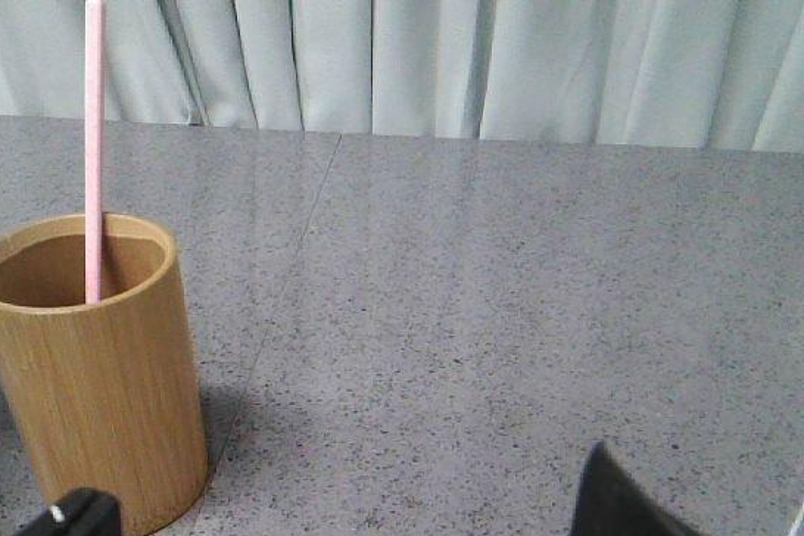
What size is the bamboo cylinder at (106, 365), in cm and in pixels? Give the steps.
Real span ≈ 14.9 cm
Edges: (53, 217), (163, 524)
Span in pixels = √((163 - 53)² + (524 - 217)²) = 326 px
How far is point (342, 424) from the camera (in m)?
0.40
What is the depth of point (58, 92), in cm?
77.2
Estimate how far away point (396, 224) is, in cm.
58.7
